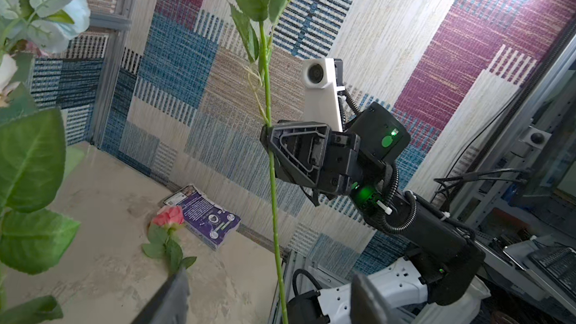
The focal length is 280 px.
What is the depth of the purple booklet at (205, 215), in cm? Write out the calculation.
Physical span ≈ 18.8 cm
Opposite edges: (176, 192), (227, 233)
Span in pixels = √((227 − 176)² + (233 − 192)²) = 65 px
Depth = focal length × physical span ÷ span in pixels = 280 × 18.8 ÷ 65 = 81.0 cm
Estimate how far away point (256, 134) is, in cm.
79.8
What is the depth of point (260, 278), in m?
0.712
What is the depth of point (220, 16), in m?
0.742
